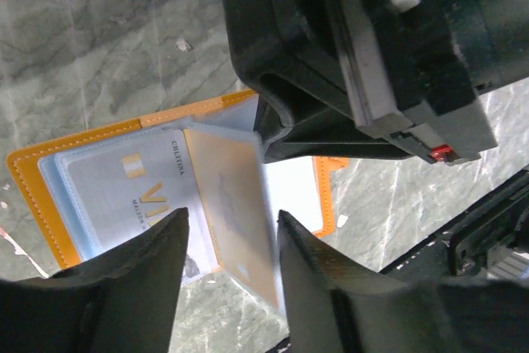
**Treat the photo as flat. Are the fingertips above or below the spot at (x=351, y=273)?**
The fingertips appear above the spot at (x=351, y=273) in the photo.

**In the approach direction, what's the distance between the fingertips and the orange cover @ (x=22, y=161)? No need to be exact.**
That'd be 1 centimetre.

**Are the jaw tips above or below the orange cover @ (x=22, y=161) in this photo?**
The jaw tips appear below the orange cover @ (x=22, y=161) in the photo.

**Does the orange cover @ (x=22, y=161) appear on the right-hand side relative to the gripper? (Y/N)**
N

